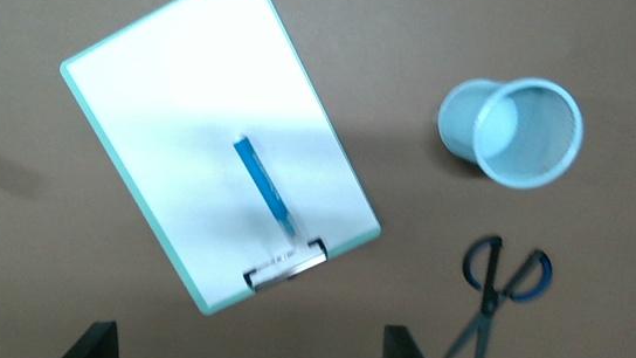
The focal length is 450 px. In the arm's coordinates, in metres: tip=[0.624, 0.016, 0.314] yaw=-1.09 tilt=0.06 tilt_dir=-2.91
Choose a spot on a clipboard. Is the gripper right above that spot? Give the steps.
Clipboard: pixel (219, 133)
Where the gripper would land: (275, 176)
Error right in the picture ≈ -0.057 m
Error up in the picture ≈ 0.046 m
Picture right, in the arm's axes = (cos(yaw), sin(yaw)) = (cos(-1.09), sin(-1.09)) = (0.462, -0.887)
Picture up, in the arm's axes = (-sin(yaw), cos(yaw)) = (0.887, 0.462)
Move = error right * picture right + error up * picture up = -0.057 * (0.462, -0.887) + 0.046 * (0.887, 0.462) = (0.014, 0.072) m
Goal = tip + move = (0.624, 0.016) + (0.014, 0.072) = (0.638, 0.088) m
Length of the move = sqrt(0.014^2 + 0.072^2) = 0.073 m
Lined up (within 0.02 m)? 0.073 >= 0.02, so no
